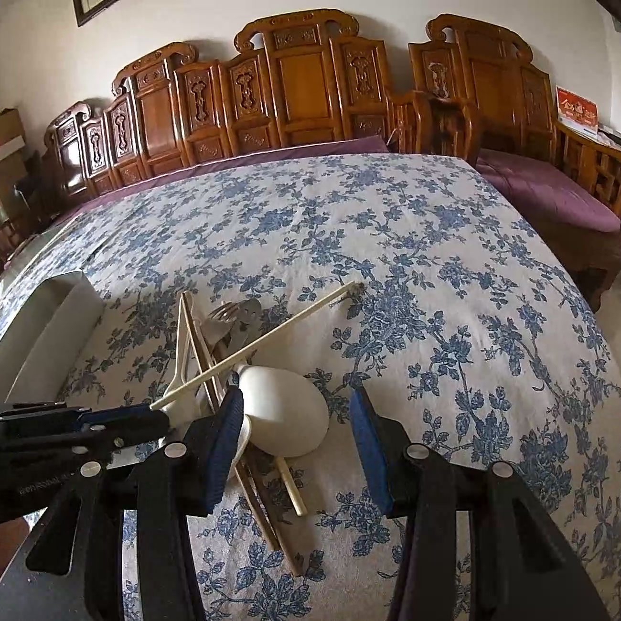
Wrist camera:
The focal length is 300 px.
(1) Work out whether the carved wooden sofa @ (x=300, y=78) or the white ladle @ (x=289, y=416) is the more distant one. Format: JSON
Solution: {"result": "carved wooden sofa"}
